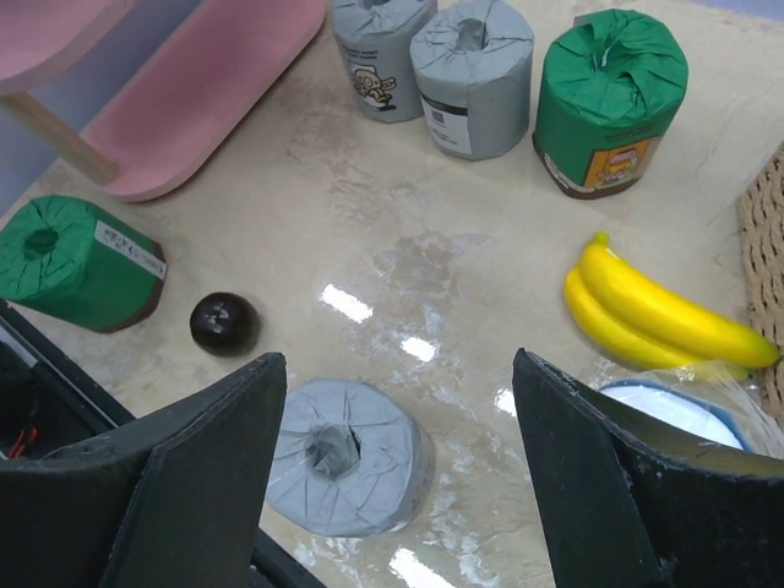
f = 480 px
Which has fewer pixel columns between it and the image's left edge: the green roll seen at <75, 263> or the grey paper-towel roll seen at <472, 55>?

The green roll

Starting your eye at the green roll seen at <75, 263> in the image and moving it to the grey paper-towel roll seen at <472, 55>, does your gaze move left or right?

Right

